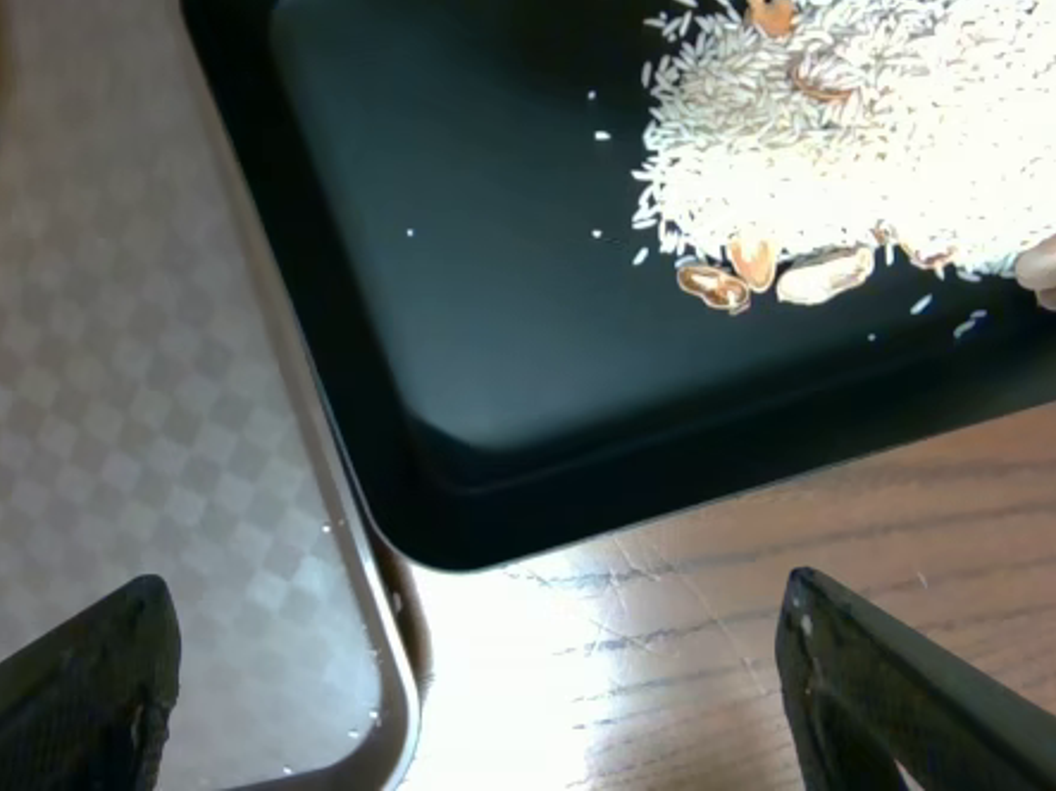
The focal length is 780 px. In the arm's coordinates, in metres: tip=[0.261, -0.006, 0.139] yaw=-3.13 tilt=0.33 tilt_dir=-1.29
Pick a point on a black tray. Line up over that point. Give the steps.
Black tray: at (561, 406)
Spot straight below the gripper: (508, 418)
Offset right in the picture ≈ 0.016 m
Offset up in the picture ≈ 0.004 m
Picture right, in the arm's axes = (cos(yaw), sin(yaw)) = (cos(-3.13), sin(-3.13)) = (-1.000, -0.012)
Picture up, in the arm's axes = (-sin(yaw), cos(yaw)) = (0.012, -1.000)
Move = offset right × picture right + offset up × picture up = 0.016 × (-1.000, -0.012) + 0.004 × (0.012, -1.000) = (-0.016, -0.004) m
Target = tip + move = (0.261, -0.006) + (-0.016, -0.004) = (0.245, -0.010) m
Length of the move = √((-0.016)² + (-0.004)²) = 0.016 m
Lined up to begin with (within 0.02 m)? 0.016 < 0.02, so yes
